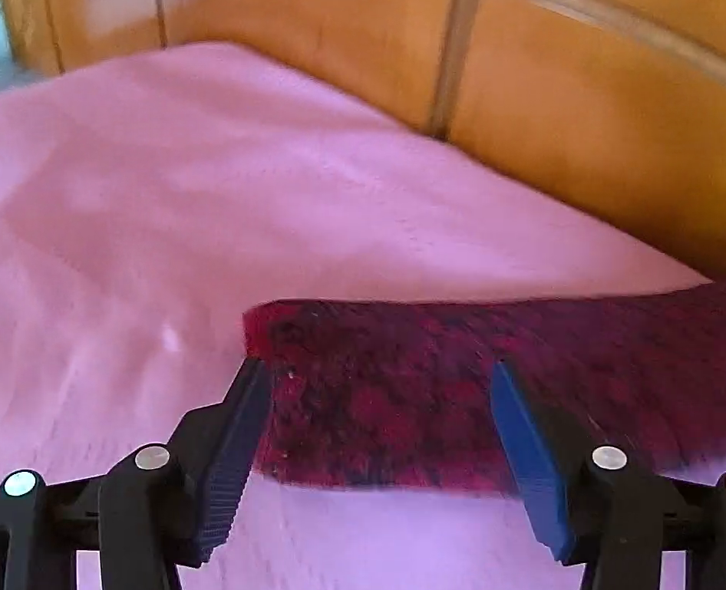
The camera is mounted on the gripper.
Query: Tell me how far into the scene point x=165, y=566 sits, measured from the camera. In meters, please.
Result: Approx. 0.057 m
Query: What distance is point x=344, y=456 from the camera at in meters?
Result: Approx. 0.182 m
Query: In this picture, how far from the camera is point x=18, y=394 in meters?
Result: Approx. 0.197 m
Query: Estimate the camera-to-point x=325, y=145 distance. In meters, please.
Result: Approx. 0.347 m
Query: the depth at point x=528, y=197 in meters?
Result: Approx. 0.333 m
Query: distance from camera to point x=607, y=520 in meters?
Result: Approx. 0.064 m
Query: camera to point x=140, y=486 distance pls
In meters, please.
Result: Approx. 0.071 m
